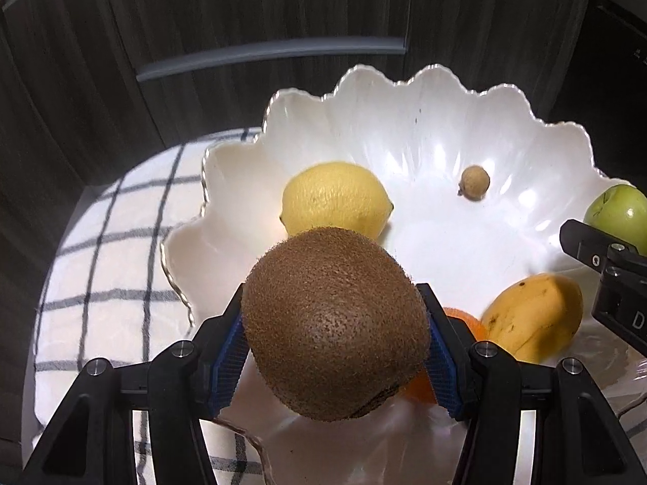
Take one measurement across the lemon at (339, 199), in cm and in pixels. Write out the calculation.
Actual span ≈ 6.1 cm
Edges: (282, 197), (390, 201)
Span in pixels = √((390 - 282)² + (201 - 197)²) = 108 px
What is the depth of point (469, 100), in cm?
21.9
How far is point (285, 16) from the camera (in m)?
0.501
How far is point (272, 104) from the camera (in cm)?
19.1
